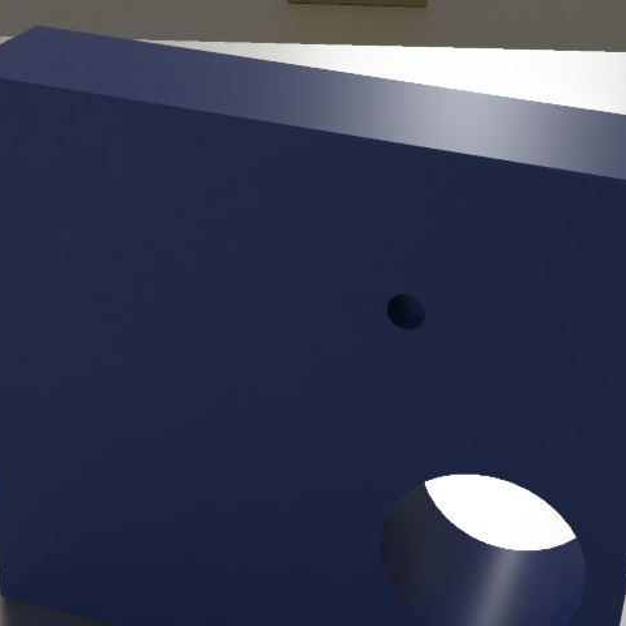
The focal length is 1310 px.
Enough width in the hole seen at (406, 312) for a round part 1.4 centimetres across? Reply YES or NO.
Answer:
NO
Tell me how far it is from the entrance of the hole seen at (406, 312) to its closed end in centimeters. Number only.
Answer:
0.5
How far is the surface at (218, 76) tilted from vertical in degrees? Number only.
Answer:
90
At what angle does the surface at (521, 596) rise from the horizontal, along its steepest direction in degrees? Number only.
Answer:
21
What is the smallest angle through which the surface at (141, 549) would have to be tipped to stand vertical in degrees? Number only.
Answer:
0
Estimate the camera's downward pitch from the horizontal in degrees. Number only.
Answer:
28
